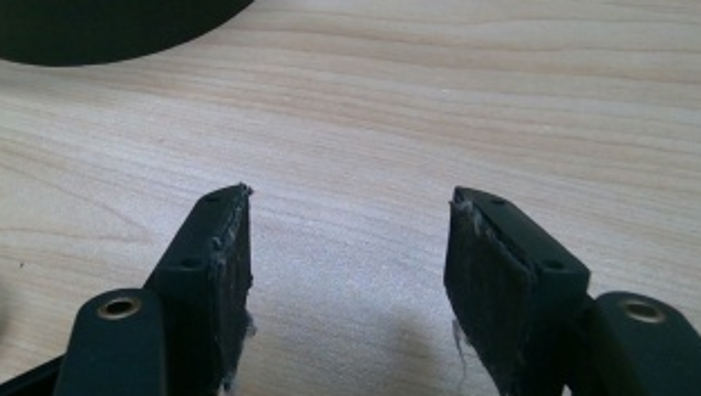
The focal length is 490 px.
Please tell me the depth of pixel <12, 32> as seen from the camera. Reply in plain English. Its depth is about 0.148m.
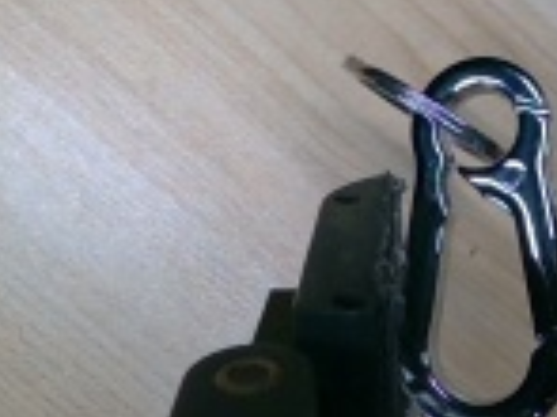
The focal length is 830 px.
Please tell me the depth of pixel <539, 191> as seen from the camera. Reply in plain English. Its depth is about 0.093m.
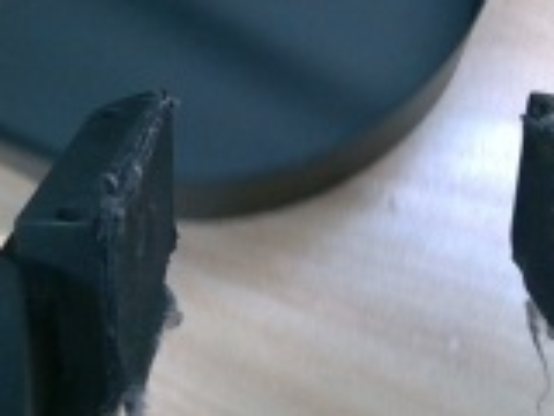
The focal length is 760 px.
Please tell me the depth of pixel <247, 185> as seen from the camera. Reply in plain English. Its depth is about 0.161m.
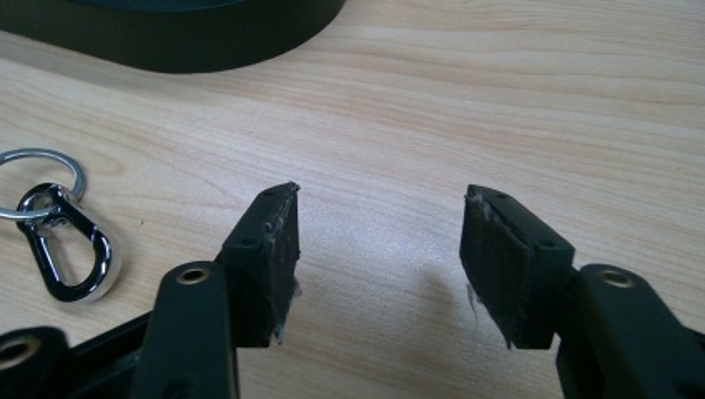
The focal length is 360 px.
Please tell me the depth of pixel <93, 231> as seen from the camera. Reply in plain English. Its depth is about 0.112m.
